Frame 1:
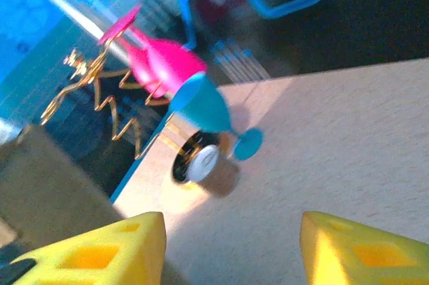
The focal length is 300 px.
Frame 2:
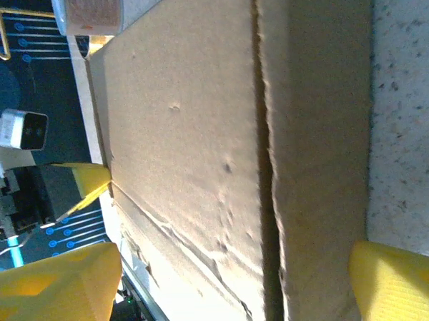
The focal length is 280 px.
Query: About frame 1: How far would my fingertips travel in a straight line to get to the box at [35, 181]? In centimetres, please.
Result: 12.8 centimeters.
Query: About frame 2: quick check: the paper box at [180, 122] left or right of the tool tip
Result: Left.
